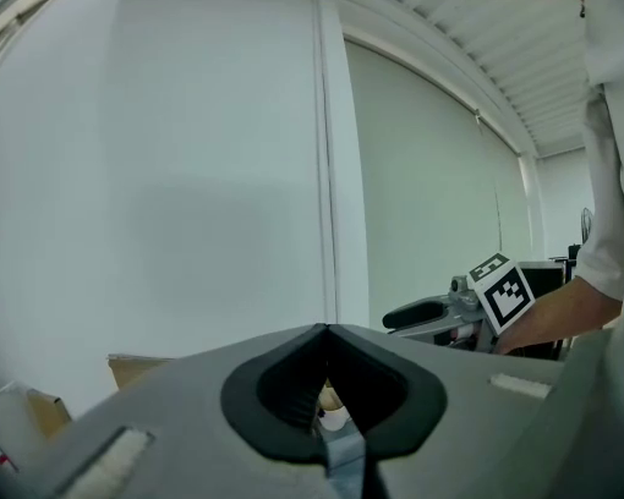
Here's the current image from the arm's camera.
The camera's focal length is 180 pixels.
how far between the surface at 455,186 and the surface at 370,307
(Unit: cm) 98.7cm
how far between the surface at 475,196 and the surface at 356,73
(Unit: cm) 120.3cm
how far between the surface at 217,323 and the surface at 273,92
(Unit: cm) 66.3cm
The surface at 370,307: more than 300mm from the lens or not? yes
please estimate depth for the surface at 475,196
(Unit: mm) 1074mm
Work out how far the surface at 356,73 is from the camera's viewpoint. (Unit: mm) 749mm
